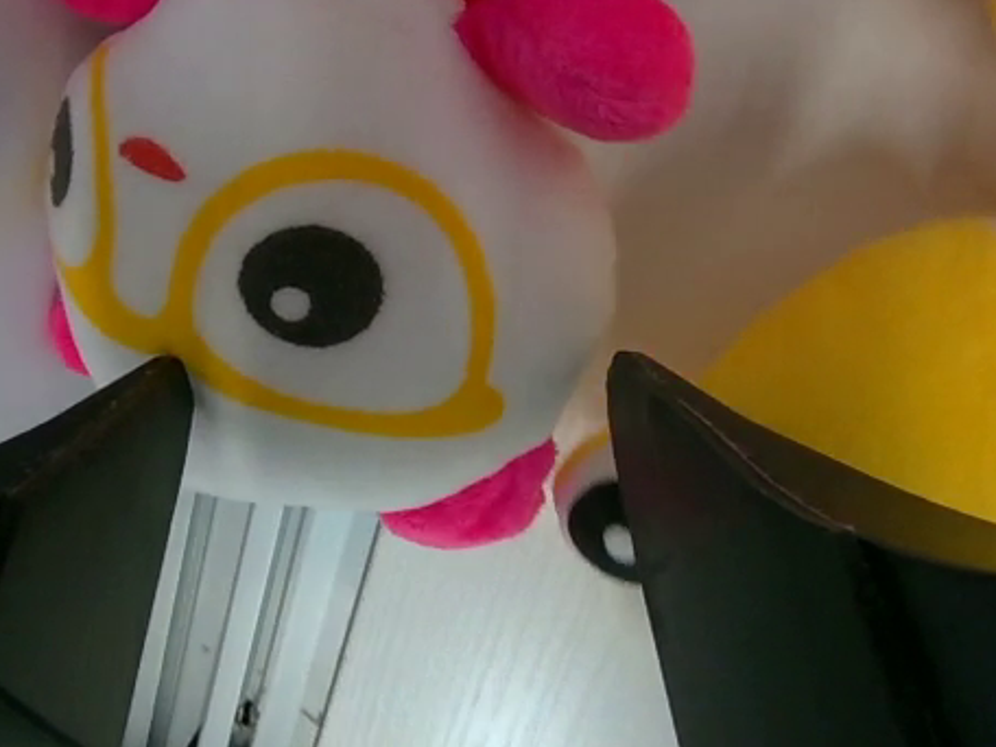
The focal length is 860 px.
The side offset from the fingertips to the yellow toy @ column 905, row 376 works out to 73 mm to the right.
